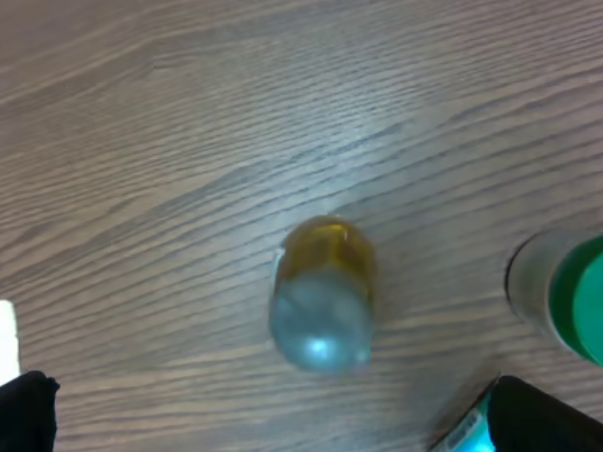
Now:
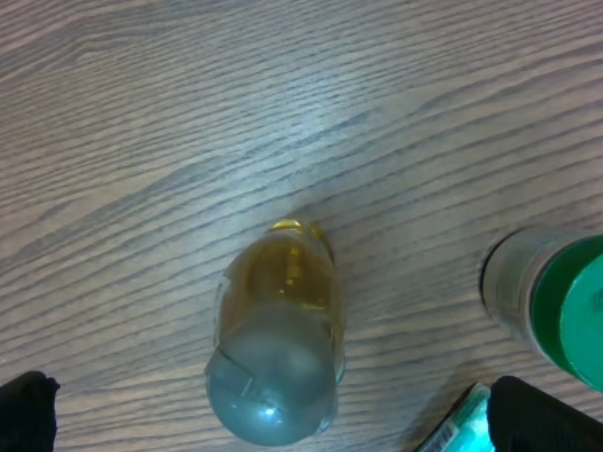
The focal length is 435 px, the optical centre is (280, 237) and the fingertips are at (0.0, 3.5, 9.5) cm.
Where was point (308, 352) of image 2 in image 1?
[352, 298]
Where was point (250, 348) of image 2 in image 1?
[307, 293]
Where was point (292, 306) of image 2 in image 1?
[336, 268]
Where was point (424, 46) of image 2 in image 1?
[455, 64]
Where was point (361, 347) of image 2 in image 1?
[392, 337]
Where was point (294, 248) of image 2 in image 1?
[339, 224]
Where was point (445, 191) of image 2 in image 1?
[474, 195]
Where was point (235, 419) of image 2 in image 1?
[292, 350]
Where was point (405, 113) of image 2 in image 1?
[436, 124]
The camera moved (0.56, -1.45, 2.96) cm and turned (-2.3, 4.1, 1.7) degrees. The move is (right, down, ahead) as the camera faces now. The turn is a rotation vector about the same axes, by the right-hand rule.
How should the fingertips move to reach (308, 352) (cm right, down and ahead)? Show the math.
Match in image 1: (352, 298)
Lens distortion: small
Corrected for the turn = (352, 298) rotated by (2.3, -4.1, -1.7) degrees = (322, 278)
Disparity in y = 278 − 352 = -74 px
Pixels from centre = 278 − 237 = 41 px
Depth = (focal length × move down − pixels from centre × move ahead) ÷ disparity = (435 × (-1.45) − 41 × 2.96) ÷ (-74) = (-630.75 − 121.36) ÷ (-74) = -752.11 ÷ (-74) = 10.2 cm
Right of the camera = (x − centre x) × depth ÷ focal length = (308 − 280) × 10.2 ÷ 435 = 0.7 cm
Down from the camera = (y − centre y) × depth ÷ focal length = (352 − 237) × 10.2 ÷ 435 = 2.7 cm
Offset = (right, down, depth) − fingertips = (0.7, 2.7, 10.2) − (0.0, 3.5, 9.5) = (0.7, -0.8, 0.7) cm
Is that point where the fingertips would close? maybe
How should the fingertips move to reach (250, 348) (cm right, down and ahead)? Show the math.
Match in image 1: (307, 293)
Lens distortion: small
Corrected for the turn = (307, 293) rotated by (2.3, -4.1, -1.7) degrees = (277, 275)
Disparity in y = 275 − 348 = -73 px
Pixels from centre = 275 − 237 = 38 px
Depth = (focal length × move down − pixels from centre × move ahead) ÷ disparity = (435 × (-1.45) − 38 × 2.96) ÷ (-73) = (-630.75 − 112.48) ÷ (-73) = -743.23 ÷ (-73) = 10.2 cm
Right of the camera = (x − centre x) × depth ÷ focal length = (250 − 280) × 10.2 ÷ 435 = -0.7 cm
Down from the camera = (y − centre y) × depth ÷ focal length = (348 − 237) × 10.2 ÷ 435 = 2.6 cm
Offset = (right, down, depth) − fingertips = (-0.7, 2.6, 10.2) − (0.0, 3.5, 9.5) = (-0.7, -0.9, 0.7) cm
Is that point where the fingertips would close? maybe
